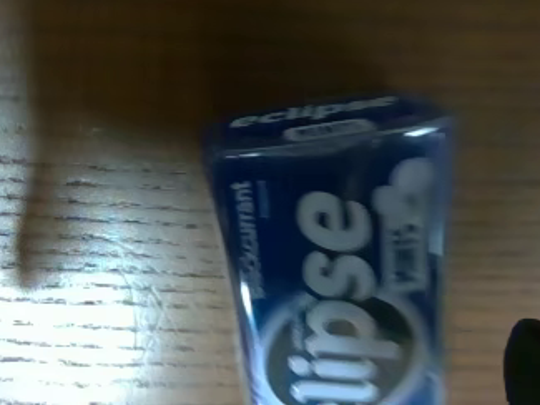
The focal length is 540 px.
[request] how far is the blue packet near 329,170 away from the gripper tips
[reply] 1.6 inches
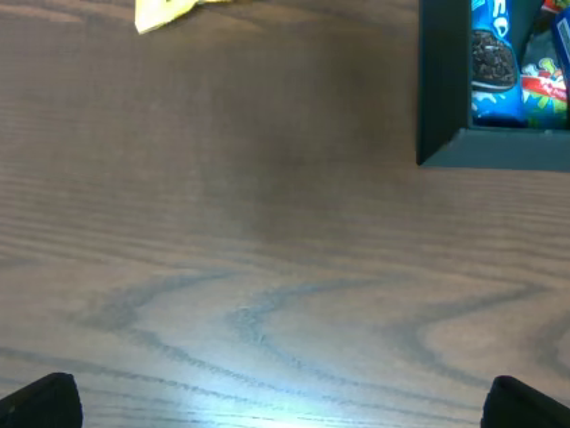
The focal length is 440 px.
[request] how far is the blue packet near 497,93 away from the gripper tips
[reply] 9.6 inches
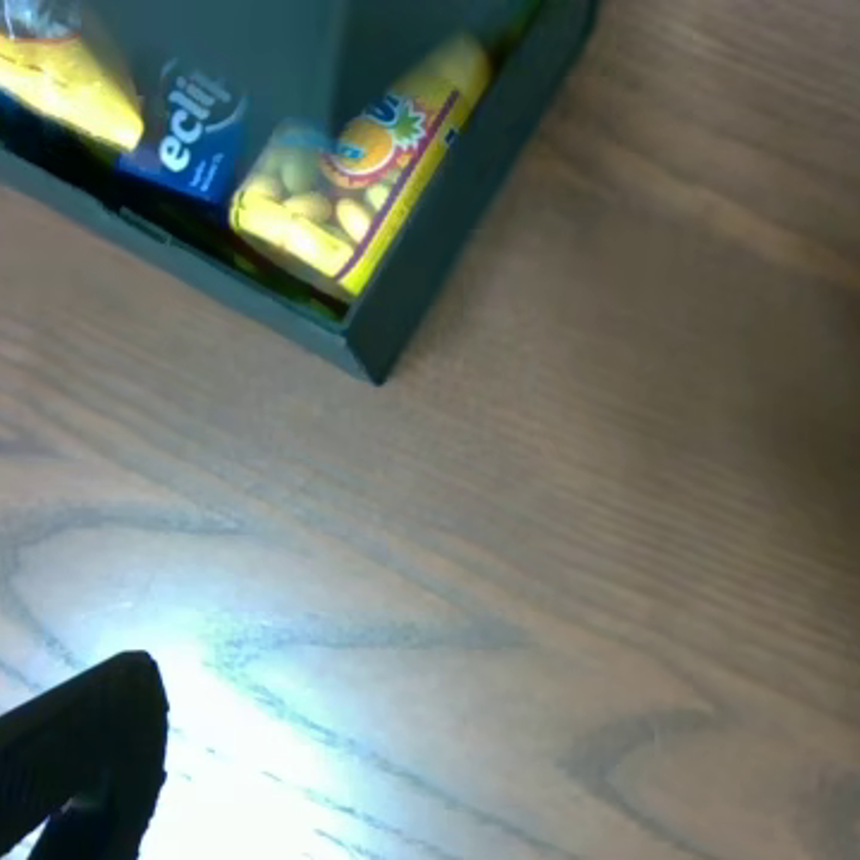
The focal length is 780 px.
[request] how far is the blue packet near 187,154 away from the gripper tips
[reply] 9.1 inches
